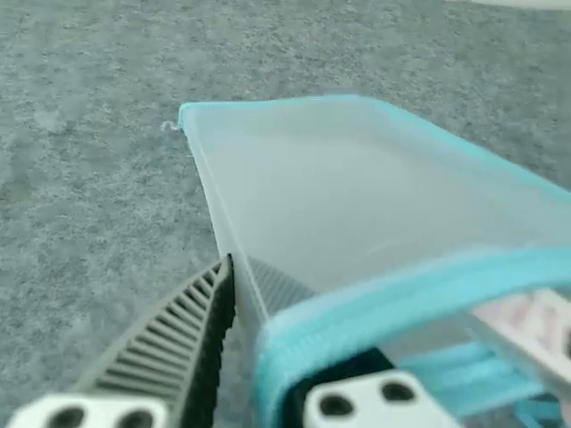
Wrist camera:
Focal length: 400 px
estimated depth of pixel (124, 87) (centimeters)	25.6
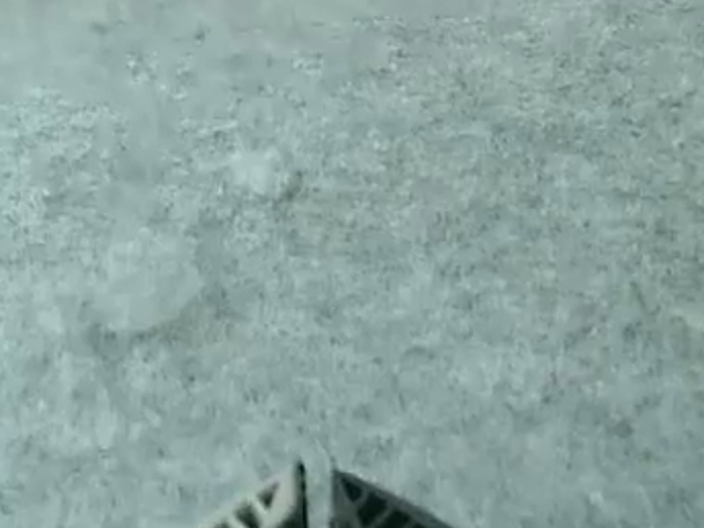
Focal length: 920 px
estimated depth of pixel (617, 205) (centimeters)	22.0
